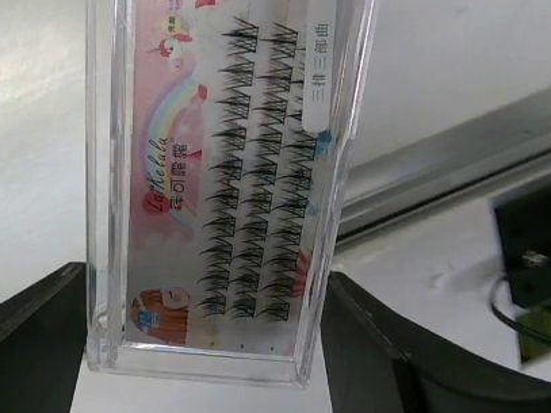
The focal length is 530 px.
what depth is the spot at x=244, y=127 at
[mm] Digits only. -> 121
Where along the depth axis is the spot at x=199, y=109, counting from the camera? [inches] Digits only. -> 4.7
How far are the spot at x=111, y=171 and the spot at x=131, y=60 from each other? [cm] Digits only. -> 2.6
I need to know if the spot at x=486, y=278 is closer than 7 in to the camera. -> no
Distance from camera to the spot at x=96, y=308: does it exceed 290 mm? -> no
